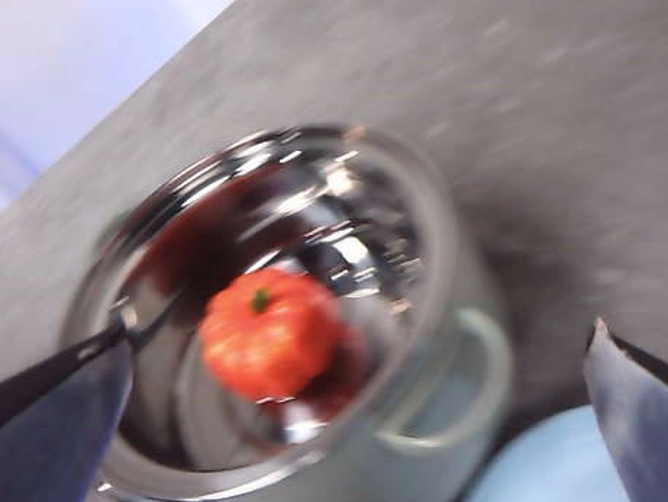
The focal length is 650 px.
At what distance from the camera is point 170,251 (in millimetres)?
441

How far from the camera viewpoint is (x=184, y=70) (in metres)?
0.834

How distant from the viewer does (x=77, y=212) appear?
727 mm

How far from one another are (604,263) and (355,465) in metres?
0.229

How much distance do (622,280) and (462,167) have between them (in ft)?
0.540

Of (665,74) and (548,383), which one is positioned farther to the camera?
(665,74)

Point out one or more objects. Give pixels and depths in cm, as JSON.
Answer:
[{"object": "blue plate", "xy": [554, 495], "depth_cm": 5.6}, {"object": "pumpkin", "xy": [270, 332], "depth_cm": 36.5}, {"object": "steamer", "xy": [320, 148], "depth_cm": 41.2}]

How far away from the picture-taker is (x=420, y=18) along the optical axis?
0.684 m

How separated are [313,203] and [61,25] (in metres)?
1.019

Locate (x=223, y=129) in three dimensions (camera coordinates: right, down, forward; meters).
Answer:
(-0.120, -0.132, 0.709)

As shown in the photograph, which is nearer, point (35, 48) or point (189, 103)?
point (189, 103)

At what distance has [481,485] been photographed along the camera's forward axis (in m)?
0.067

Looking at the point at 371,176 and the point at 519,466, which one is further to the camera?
the point at 371,176

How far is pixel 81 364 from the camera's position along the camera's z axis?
0.094 m

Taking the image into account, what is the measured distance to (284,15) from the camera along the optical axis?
81.6cm

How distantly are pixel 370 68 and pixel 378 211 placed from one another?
0.298 m

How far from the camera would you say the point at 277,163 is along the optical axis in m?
0.425

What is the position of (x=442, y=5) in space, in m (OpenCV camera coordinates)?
(0.116, -0.263, 0.683)
